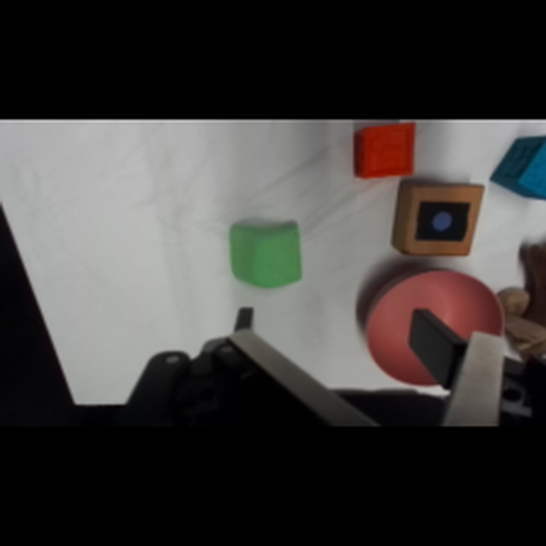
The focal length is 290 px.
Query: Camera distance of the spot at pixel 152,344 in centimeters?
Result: about 49.3 cm
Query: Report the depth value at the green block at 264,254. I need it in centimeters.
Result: about 38.6 cm
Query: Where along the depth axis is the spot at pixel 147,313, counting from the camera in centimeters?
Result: about 47.3 cm
